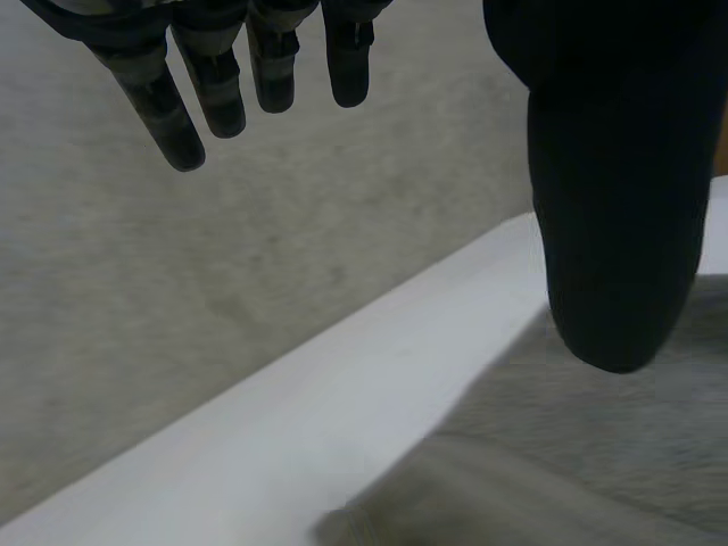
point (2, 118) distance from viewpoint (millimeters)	527
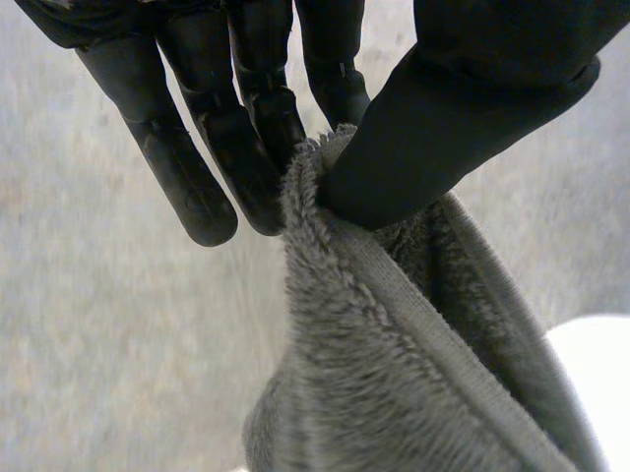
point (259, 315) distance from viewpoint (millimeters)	542
